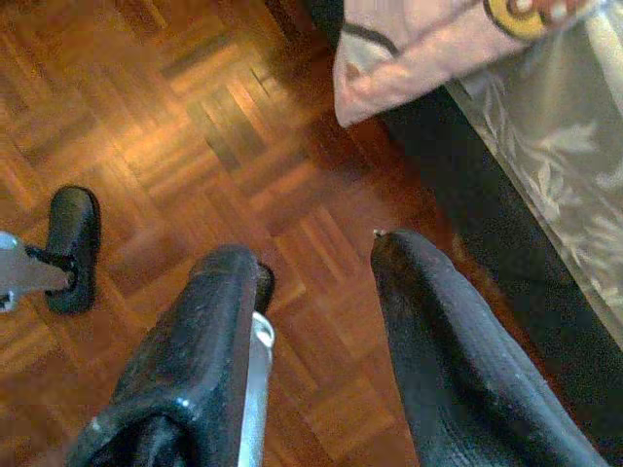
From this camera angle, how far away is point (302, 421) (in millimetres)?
691

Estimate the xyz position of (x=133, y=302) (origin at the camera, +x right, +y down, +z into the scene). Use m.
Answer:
(-0.297, 0.121, 0.660)

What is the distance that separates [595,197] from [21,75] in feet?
2.702

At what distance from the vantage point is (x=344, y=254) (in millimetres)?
683

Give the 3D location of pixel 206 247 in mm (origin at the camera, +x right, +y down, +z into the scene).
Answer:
(-174, 29, 668)

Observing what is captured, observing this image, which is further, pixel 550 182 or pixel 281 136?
pixel 281 136

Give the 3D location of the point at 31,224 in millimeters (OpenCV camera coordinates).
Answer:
(-457, -11, 640)

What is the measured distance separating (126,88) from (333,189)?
0.385 metres

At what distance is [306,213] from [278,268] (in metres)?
0.107

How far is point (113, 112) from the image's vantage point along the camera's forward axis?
0.644m

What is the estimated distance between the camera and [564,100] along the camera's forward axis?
33.7cm

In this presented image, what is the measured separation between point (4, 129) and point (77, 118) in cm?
11.7

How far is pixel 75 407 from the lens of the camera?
2.163 feet

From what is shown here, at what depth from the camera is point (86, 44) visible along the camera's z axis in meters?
0.634

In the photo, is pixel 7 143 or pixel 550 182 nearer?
pixel 550 182

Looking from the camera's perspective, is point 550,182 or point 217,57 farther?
point 217,57

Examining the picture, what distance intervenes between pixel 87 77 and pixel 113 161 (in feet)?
0.467

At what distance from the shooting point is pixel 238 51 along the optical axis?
650 mm

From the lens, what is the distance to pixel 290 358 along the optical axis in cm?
68.3

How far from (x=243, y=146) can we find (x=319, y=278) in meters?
0.262

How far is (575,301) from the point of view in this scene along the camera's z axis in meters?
0.484
